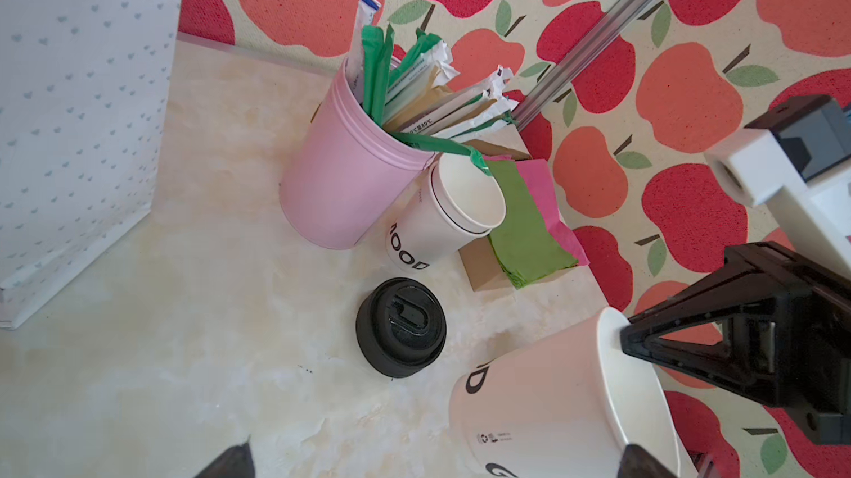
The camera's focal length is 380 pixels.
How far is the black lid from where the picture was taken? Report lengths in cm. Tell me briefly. The black lid sits about 36.5 cm away.
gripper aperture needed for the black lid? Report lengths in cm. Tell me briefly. Around 8.9 cm across.
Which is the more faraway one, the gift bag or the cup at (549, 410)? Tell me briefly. The cup is deeper.
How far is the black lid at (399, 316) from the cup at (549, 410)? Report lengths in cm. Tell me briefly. Around 17.8 cm.
